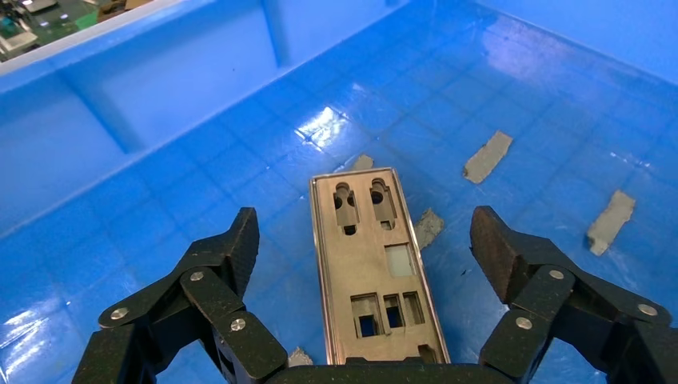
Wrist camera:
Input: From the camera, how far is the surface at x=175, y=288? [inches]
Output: Approx. 4 in.
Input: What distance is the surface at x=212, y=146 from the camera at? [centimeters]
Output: Approx. 32 cm.
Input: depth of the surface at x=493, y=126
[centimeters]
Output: Approx. 31 cm.
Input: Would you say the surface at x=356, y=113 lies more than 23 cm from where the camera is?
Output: Yes.
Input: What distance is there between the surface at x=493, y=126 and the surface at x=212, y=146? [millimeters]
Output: Approx. 257 mm.
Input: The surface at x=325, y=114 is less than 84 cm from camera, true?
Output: Yes.
